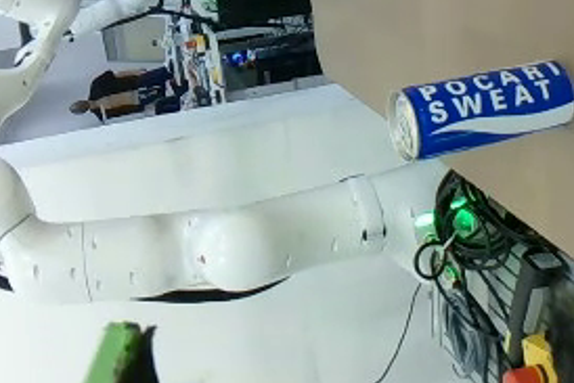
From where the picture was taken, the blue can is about 51 cm away.
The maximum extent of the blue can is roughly 14 cm.
